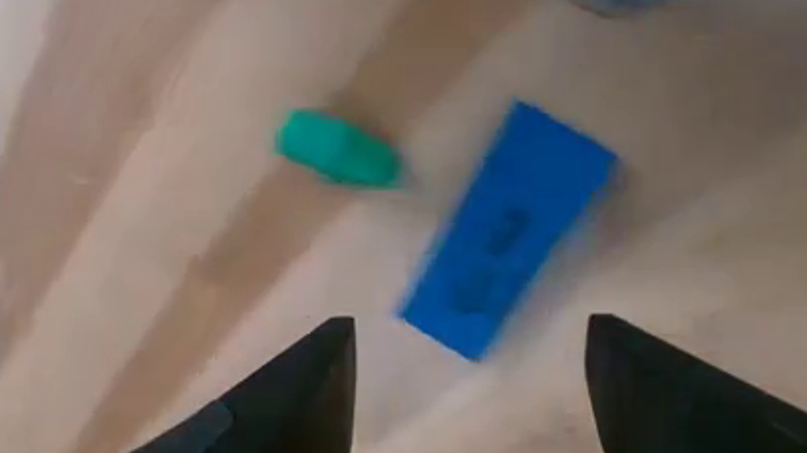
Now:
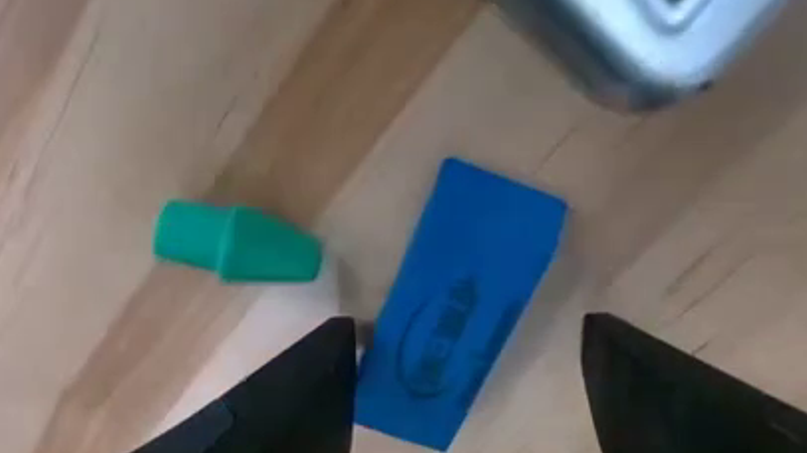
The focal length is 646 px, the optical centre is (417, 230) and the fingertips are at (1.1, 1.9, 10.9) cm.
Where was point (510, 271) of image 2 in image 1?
[558, 204]
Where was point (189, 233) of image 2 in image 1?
[304, 142]
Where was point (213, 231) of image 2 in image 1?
[322, 143]
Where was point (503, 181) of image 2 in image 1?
[562, 128]
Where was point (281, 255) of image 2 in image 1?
[371, 166]
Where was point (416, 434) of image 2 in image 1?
[457, 342]
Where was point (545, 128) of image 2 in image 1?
[602, 86]
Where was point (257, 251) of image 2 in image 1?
[353, 161]
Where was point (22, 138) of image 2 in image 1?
[195, 43]
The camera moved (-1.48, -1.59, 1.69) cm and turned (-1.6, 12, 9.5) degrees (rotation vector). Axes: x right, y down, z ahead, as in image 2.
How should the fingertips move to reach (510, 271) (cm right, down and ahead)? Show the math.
Match in image 1: (558, 204)
Lens distortion: small
Corrected for the turn = (558, 204) rotated by (1.6, -12, -9.5) degrees = (414, 175)
Shift in x = 414 - 510 = -96 px
Pixels from centre = 414 - 417 = -3 px
Depth = (focal length * move right - pixels from centre * move ahead) / shift = (646 * (-1.48) - (-3) * 1.69) / (-96) = (-956.08 - (-5.07)) / (-96) = -951.01 / (-96) = 9.9 cm
Right of the camera = (x - centre x) * depth / focal length = (510 - 417) * 9.9 / 646 = 1.4 cm
Down from the camera = (y - centre y) * depth / focal length = (271 - 230) * 9.9 / 646 = 0.6 cm
From the fingertips = (right, down, depth) - fingertips = (1.4, 0.6, 9.9) - (1.1, 1.9, 10.9) = (0.3, -1.3, -1.0) cm
Between the fingers? maybe
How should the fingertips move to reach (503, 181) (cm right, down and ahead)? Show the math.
Match in image 1: (562, 128)
Lens distortion: small
Corrected for the turn = (562, 128) rotated by (1.6, -12, -9.5) degrees = (405, 101)
Shift in x = 405 - 503 = -98 px
Pixels from centre = 405 - 417 = -12 px
Depth = (focal length * move right - pixels from centre * move ahead) / shift = (646 * (-1.48) - (-12) * 1.69) / (-98) = (-956.08 - (-20.28)) / (-98) = -935.8 / (-98) = 9.5 cm
Right of the camera = (x - centre x) * depth / focal length = (503 - 417) * 9.5 / 646 = 1.3 cm
Down from the camera = (y - centre y) * depth / focal length = (181 - 230) * 9.5 / 646 = -0.7 cm
From the fingertips = (right, down, depth) - fingertips = (1.3, -0.7, 9.5) - (1.1, 1.9, 10.9) = (0.2, -2.6, -1.4) cm
Between the fingers? no
